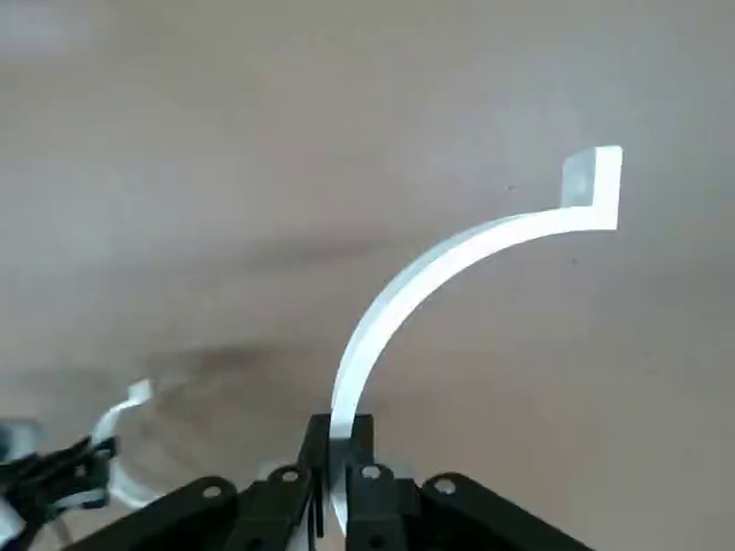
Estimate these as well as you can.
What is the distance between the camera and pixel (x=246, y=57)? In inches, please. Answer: About 17.5 inches.
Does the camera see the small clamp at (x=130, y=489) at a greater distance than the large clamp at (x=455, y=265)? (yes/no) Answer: Yes.
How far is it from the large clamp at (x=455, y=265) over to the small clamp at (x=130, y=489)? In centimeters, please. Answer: About 53.8 centimeters.
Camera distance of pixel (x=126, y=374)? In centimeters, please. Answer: About 51.4 centimeters.
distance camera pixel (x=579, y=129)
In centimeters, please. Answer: About 43.5 centimeters.
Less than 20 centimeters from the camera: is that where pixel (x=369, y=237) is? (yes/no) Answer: No.
